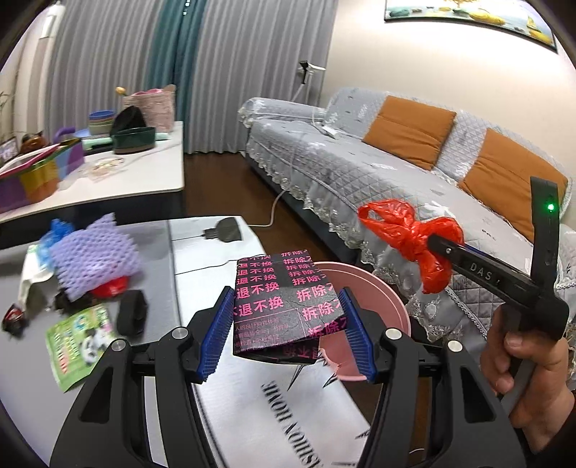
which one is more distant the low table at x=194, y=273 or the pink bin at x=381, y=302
The pink bin.
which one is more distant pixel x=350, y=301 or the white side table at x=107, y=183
The white side table at x=107, y=183.
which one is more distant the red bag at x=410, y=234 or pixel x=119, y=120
Pixel x=119, y=120.
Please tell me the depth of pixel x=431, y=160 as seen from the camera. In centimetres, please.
About 91.7 centimetres.
